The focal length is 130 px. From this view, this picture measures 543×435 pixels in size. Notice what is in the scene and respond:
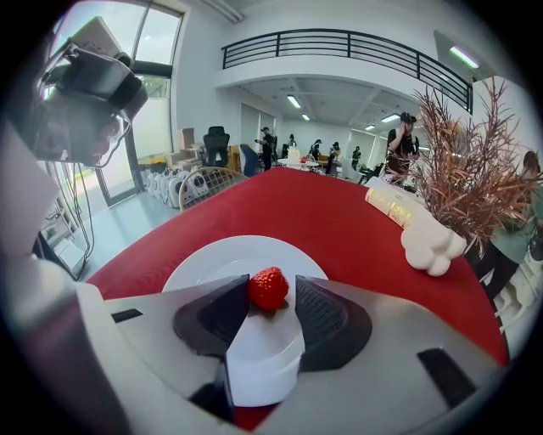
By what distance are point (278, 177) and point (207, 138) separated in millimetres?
2441

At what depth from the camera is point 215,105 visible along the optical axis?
2715mm

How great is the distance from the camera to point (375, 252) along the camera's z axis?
0.529 ft

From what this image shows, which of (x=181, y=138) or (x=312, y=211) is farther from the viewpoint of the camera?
(x=181, y=138)

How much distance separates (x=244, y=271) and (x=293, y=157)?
1552mm

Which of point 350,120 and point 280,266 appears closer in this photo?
point 280,266

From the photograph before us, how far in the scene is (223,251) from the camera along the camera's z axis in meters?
0.137

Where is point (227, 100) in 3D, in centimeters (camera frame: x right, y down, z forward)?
(-131.5, -338.9, 294.6)

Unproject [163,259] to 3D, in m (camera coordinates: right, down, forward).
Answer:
(-0.133, 0.055, 0.124)

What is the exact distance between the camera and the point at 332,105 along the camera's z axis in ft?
10.395

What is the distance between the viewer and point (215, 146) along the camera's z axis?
223.9 cm

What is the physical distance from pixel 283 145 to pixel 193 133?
12.325ft

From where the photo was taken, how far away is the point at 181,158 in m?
2.237

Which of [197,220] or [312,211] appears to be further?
[312,211]

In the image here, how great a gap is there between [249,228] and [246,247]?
1.94 inches

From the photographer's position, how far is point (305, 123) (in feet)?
14.885

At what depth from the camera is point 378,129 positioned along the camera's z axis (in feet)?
11.423

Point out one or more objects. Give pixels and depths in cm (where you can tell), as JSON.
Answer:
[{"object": "lumpy white holder", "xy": [428, 246]}, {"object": "dried plant", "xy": [461, 161]}, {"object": "strawberry", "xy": [267, 287], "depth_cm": 10.4}, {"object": "white plate", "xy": [203, 260], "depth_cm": 12.3}]
